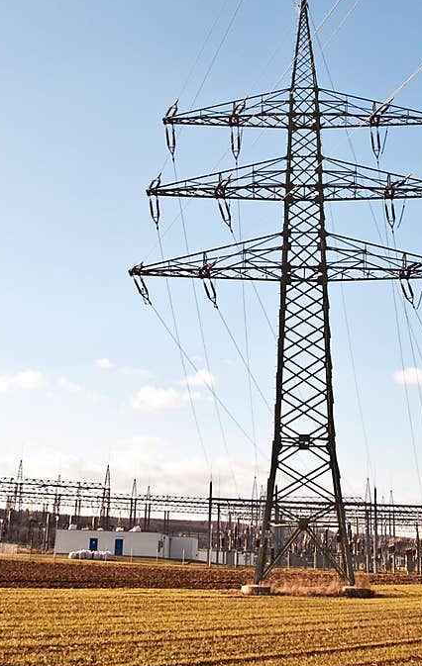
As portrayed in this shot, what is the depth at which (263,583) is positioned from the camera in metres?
31.2

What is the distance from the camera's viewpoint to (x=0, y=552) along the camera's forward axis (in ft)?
255

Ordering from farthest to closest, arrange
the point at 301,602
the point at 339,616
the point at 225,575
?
the point at 225,575 > the point at 301,602 > the point at 339,616

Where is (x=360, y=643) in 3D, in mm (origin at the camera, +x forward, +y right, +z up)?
(15432, 2444, -4981)

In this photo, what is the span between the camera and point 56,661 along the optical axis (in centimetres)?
1171

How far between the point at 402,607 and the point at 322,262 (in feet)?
33.7

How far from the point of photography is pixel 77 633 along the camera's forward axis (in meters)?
15.2

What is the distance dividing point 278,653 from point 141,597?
14036 millimetres

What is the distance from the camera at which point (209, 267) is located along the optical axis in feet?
94.0

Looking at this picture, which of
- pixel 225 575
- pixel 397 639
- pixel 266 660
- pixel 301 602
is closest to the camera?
pixel 266 660

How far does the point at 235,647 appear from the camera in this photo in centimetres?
1406

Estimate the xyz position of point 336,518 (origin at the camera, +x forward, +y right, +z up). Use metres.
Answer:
(28.91, 3.91, -5.64)

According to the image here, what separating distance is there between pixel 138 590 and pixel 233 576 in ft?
68.1

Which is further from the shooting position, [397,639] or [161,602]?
[161,602]

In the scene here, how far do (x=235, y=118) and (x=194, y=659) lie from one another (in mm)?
20634

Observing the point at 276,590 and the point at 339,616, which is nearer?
the point at 339,616

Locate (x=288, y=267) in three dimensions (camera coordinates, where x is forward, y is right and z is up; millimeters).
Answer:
(28749, 2493, 2101)

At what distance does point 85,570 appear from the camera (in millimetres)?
48500

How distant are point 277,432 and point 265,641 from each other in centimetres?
1322

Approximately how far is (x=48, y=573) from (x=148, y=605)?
19.3 meters

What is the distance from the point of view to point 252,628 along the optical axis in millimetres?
17512

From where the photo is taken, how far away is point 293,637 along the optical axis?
1598 centimetres

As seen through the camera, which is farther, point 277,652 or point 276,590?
point 276,590
